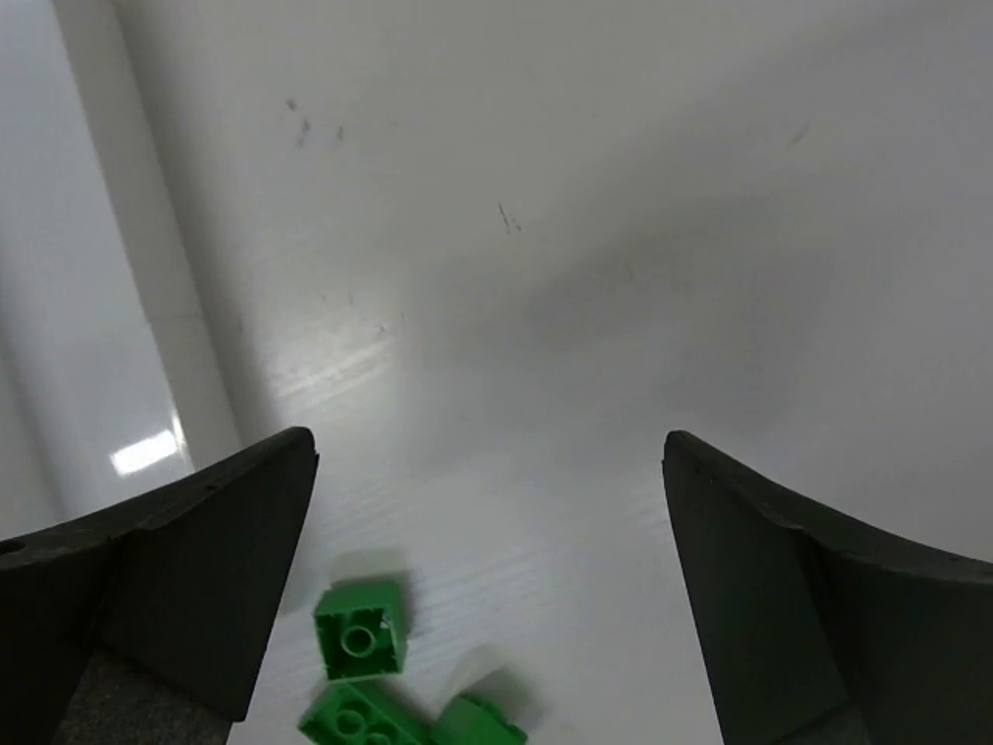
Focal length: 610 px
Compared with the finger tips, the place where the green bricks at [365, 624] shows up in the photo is lower.
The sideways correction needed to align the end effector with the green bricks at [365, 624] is 5.2 centimeters left.
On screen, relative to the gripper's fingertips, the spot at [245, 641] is lower.
